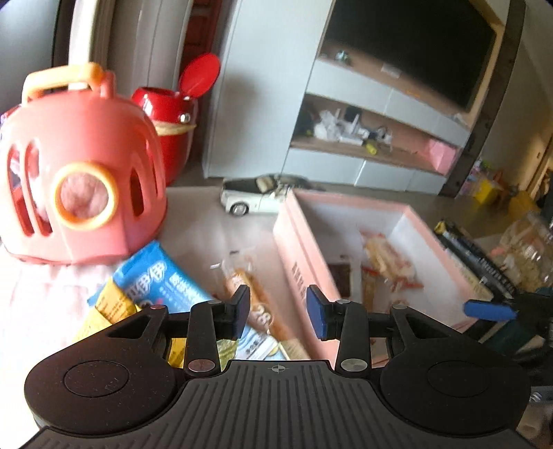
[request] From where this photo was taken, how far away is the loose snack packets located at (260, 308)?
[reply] 19.4 centimeters
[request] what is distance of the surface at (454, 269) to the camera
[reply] 26.6 centimeters
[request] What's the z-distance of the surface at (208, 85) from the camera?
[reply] 77.3 centimeters
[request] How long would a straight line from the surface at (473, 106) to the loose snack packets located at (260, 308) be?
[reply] 262.9 centimeters
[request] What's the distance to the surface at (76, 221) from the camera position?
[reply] 15.3 centimeters
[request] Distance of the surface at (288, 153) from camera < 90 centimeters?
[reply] No
